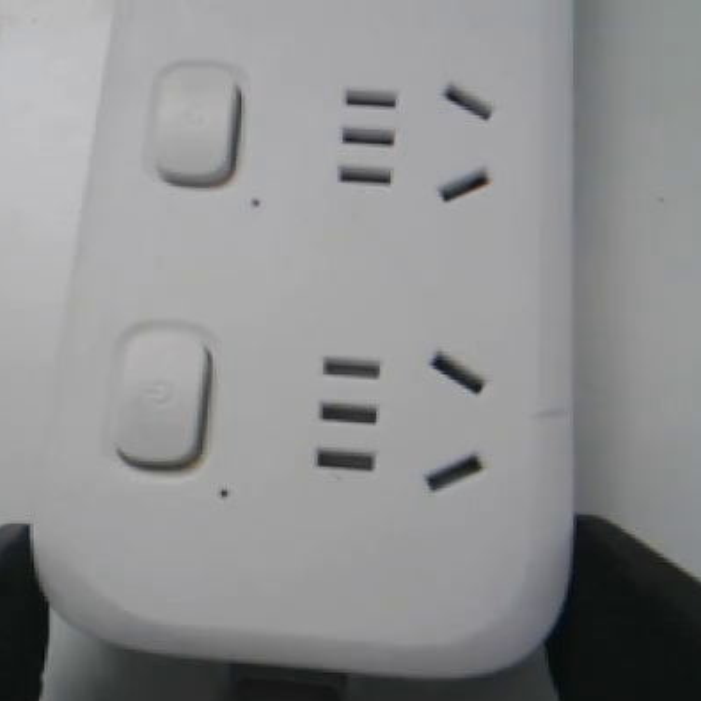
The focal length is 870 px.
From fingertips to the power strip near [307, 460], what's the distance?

27 millimeters.

